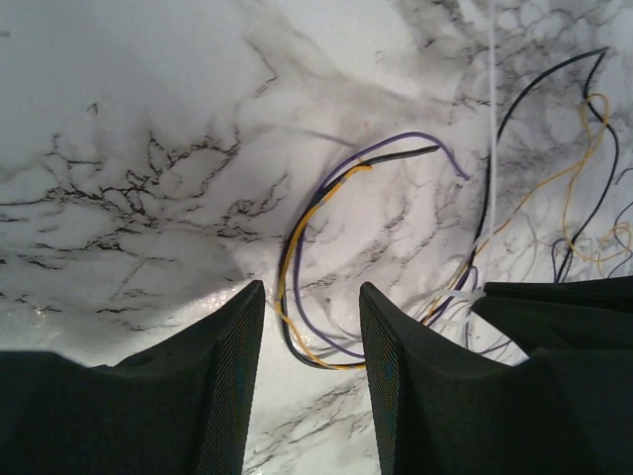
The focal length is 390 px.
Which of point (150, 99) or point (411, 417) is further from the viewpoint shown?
point (150, 99)

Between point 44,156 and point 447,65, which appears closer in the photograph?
point 44,156

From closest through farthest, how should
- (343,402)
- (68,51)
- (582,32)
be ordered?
1. (68,51)
2. (343,402)
3. (582,32)

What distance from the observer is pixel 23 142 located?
0.098m

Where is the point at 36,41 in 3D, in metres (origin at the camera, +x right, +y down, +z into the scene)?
(-0.068, -0.048, 0.093)

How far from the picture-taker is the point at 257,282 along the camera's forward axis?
143 mm

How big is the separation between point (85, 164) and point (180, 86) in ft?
0.117

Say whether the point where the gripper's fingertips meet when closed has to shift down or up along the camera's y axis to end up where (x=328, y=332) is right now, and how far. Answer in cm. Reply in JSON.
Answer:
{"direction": "down", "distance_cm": 3.0}

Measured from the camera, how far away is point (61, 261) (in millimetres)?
113

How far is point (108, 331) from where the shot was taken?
0.419 ft

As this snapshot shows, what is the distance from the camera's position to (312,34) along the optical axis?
13.7cm

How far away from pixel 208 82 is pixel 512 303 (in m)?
0.185

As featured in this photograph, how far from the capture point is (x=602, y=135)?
1.114 feet

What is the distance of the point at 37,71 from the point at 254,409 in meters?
0.155

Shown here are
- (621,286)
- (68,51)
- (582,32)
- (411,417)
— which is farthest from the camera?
(582,32)

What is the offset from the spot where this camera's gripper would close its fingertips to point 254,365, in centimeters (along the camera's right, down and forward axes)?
(-1.3, 2.2, -2.8)

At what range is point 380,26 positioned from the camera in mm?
154

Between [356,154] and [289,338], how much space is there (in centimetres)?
8.9

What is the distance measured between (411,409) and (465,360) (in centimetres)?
1.5

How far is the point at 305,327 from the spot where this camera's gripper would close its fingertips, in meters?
0.043

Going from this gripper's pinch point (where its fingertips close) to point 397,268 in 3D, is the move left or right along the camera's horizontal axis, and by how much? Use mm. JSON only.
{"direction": "right", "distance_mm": 51}

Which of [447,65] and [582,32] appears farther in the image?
[582,32]

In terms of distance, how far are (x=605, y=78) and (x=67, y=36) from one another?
0.366 m

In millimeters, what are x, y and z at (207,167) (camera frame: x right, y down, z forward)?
(-37, -24, 130)

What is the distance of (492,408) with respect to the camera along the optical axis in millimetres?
44

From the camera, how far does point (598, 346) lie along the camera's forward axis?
0.184 metres

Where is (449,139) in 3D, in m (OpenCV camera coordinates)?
(0.071, -0.053, 0.206)
